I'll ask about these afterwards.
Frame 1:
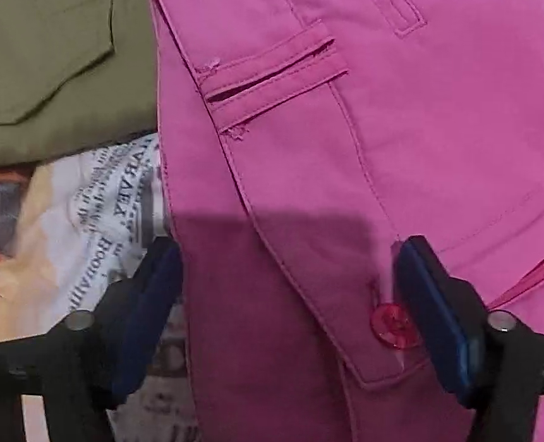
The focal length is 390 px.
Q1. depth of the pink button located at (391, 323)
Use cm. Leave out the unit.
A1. 10.7

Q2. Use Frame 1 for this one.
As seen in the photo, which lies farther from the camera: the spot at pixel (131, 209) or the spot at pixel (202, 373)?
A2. spot at pixel (131, 209)

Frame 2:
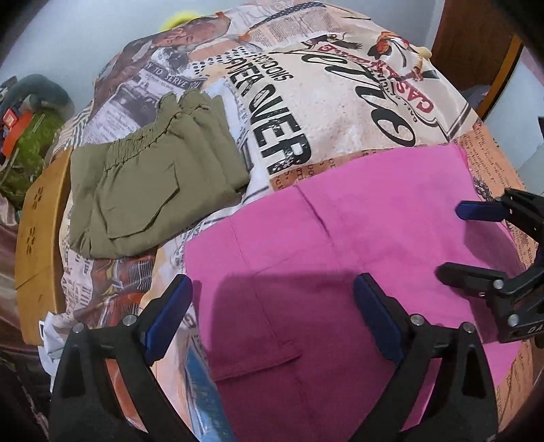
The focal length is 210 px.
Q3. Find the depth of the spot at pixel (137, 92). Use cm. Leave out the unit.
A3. 30.7

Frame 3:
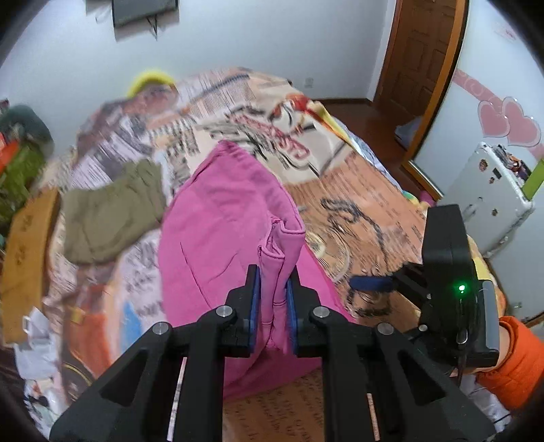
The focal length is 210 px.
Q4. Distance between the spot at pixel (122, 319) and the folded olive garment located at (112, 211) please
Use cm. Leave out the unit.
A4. 22.7

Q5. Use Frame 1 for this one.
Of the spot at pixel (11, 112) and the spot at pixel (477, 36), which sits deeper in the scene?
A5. spot at pixel (11, 112)

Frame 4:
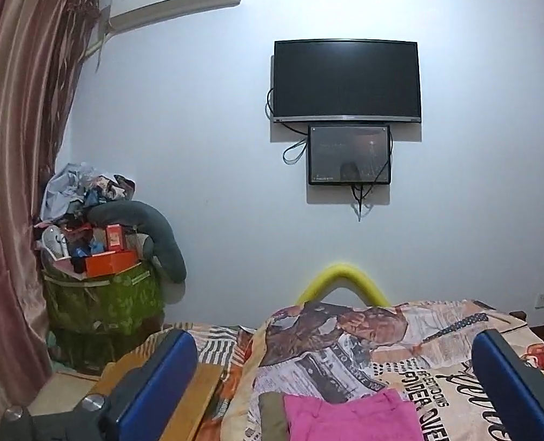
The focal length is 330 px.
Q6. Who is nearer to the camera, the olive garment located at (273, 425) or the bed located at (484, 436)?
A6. bed

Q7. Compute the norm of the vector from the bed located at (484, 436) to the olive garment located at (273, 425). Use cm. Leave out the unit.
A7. 38.9

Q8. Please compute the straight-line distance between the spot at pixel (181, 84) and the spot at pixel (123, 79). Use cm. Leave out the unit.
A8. 42.0

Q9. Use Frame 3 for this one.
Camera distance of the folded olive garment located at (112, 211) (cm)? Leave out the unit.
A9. 32.1

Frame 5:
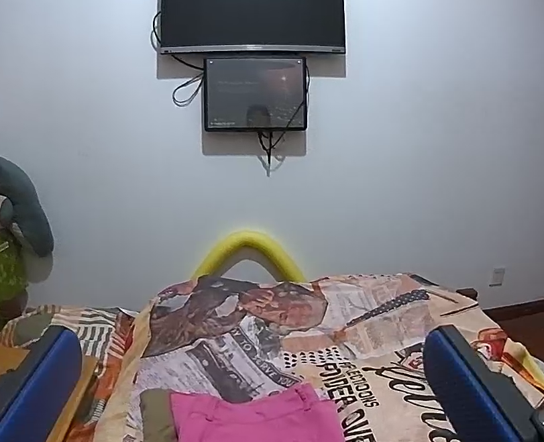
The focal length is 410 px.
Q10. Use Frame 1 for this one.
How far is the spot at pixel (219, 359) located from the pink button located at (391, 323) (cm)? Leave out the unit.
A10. 5.1

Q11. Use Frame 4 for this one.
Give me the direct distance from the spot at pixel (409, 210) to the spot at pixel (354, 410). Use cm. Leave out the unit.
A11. 124.3

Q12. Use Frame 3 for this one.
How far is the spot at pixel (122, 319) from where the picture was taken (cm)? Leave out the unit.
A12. 19.3

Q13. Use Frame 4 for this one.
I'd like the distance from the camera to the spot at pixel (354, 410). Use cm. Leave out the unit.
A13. 54.4

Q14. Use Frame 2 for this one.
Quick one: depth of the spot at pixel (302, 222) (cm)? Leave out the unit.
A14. 13.3

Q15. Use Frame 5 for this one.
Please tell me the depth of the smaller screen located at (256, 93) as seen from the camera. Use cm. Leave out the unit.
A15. 152.2

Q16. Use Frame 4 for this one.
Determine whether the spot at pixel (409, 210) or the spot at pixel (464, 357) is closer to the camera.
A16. spot at pixel (464, 357)

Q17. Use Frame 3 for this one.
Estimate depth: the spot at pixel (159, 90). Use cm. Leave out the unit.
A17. 55.1

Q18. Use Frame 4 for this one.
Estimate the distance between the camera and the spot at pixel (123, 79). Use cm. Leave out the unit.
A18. 176.7

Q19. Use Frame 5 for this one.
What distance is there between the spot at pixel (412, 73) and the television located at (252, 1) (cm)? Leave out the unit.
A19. 73.7

